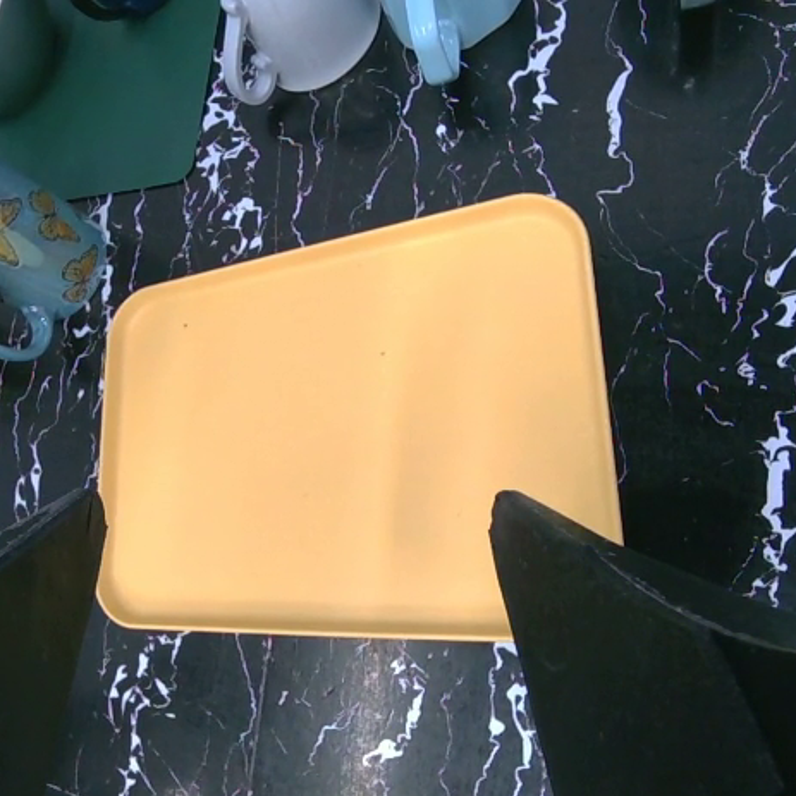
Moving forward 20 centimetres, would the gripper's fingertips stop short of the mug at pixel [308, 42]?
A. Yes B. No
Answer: A.
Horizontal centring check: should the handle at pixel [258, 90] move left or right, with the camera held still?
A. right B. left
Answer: A.
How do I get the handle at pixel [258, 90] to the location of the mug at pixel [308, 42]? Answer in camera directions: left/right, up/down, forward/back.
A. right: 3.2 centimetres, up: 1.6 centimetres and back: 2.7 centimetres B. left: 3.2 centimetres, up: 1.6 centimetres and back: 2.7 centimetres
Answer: A.
